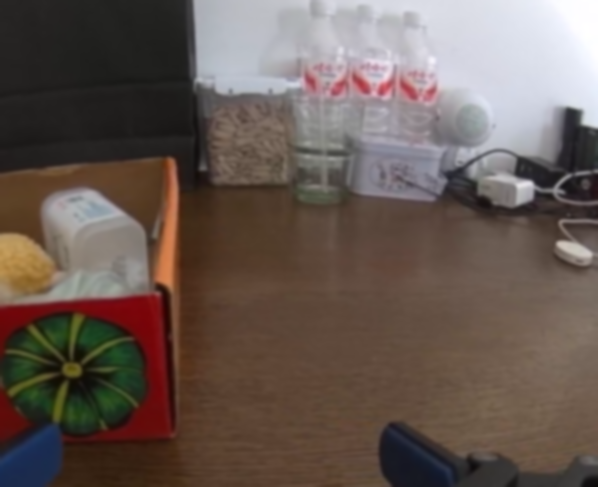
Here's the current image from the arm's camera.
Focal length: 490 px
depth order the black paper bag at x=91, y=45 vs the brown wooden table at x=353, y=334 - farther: The black paper bag.
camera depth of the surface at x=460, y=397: 23 cm.
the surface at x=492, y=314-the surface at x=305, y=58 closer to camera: The surface at x=492, y=314.
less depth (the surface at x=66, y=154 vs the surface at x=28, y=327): The surface at x=28, y=327.
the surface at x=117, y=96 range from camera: 50 cm.
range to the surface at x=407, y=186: 55 cm.
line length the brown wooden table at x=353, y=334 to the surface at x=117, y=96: 39 cm.
